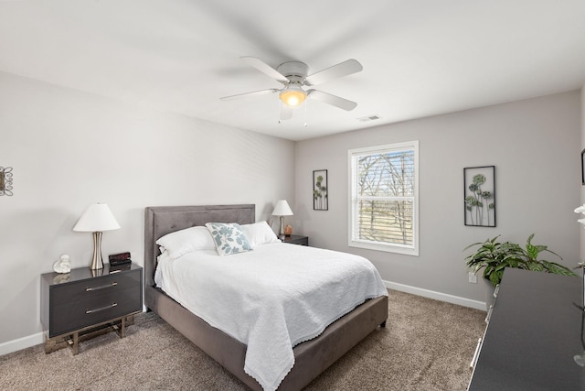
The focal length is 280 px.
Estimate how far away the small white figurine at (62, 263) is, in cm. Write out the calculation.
Edges: (62, 254), (62, 273)
Actual size: about 17.6 cm
Size in the image = 273 - 254 = 19 px
Depth = focal length * actual size / size in the image = 280 * 17.6 / 19 = 259.4 cm
